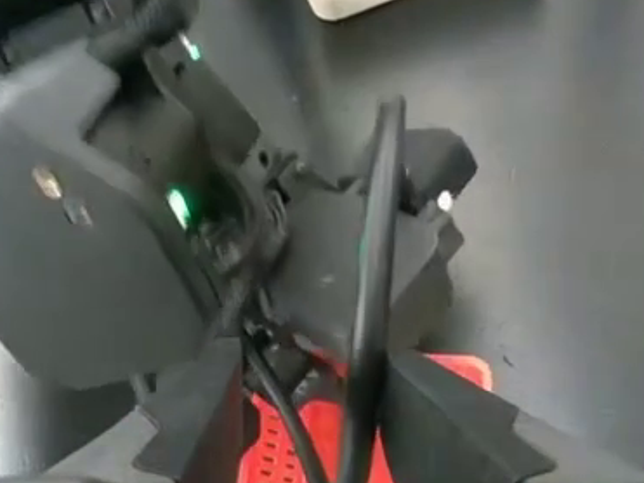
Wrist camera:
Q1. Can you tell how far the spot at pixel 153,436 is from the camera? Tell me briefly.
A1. 64 mm.

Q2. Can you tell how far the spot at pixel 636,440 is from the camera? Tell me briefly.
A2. Depth: 281 mm.

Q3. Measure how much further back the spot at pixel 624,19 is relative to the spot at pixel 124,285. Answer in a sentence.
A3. Depth difference is 265 mm.

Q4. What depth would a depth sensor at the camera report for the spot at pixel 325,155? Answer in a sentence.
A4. The spot at pixel 325,155 sits about 404 mm away.

